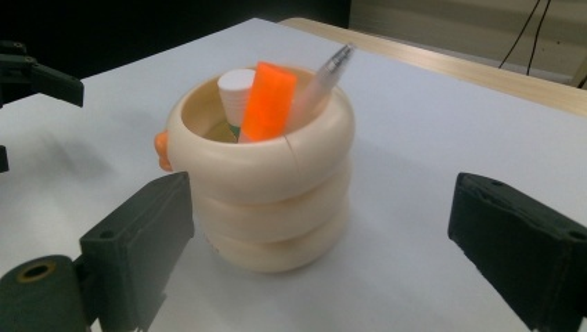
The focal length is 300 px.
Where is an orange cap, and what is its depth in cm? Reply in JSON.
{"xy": [274, 82], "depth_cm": 15.0}
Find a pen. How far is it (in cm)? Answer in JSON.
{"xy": [328, 74], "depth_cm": 14.4}
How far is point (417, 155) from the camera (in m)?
0.256
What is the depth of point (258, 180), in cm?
13.0
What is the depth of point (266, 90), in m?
0.154
